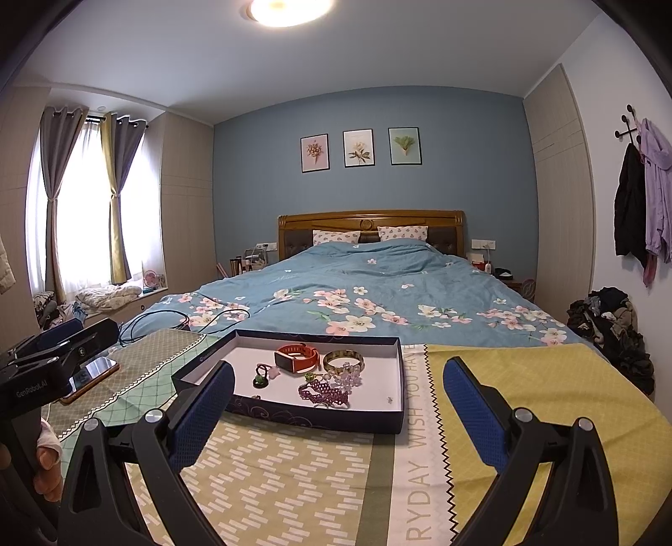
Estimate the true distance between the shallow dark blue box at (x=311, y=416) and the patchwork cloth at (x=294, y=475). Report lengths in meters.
0.070 meters
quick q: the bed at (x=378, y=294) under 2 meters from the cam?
yes
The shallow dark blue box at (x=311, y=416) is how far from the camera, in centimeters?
24.6 centimeters
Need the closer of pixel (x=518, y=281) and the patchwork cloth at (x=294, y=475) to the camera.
the patchwork cloth at (x=294, y=475)
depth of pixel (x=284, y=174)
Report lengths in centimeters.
246.5 centimeters
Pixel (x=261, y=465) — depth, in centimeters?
19.6 centimeters
